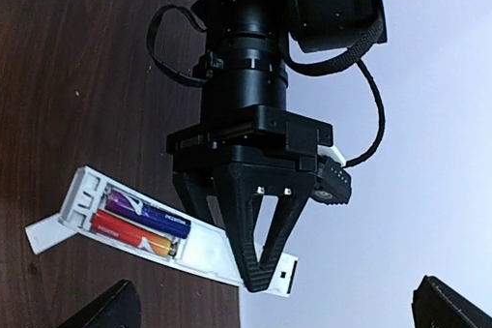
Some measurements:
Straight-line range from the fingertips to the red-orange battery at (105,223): 8.6 centimetres.
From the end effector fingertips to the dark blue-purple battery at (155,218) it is 7.8 centimetres.
